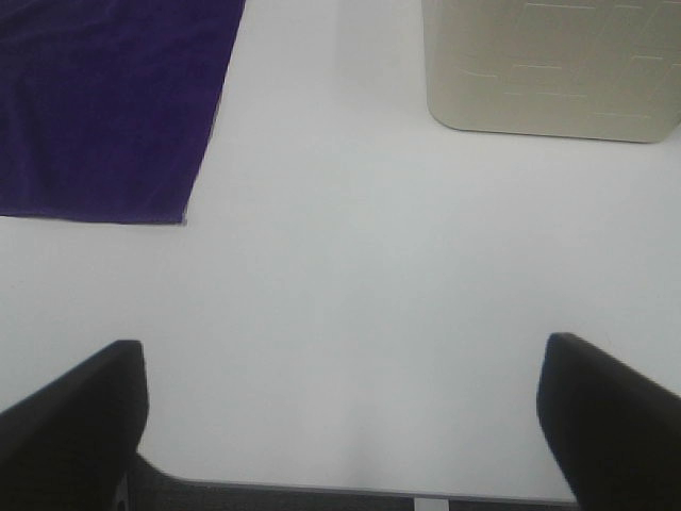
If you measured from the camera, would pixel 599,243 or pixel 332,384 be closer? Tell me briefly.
pixel 332,384

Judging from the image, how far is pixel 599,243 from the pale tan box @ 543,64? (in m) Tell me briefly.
It comes to 0.140 m.

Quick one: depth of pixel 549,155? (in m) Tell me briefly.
About 0.454 m from the camera.

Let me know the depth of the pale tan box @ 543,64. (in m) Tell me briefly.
About 0.392 m.

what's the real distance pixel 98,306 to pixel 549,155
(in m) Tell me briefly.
It's about 0.372 m.

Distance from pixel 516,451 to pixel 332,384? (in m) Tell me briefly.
approx 0.117 m

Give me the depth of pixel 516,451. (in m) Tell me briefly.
Depth: 0.321 m.

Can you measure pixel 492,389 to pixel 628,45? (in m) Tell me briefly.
Approximately 0.252 m.

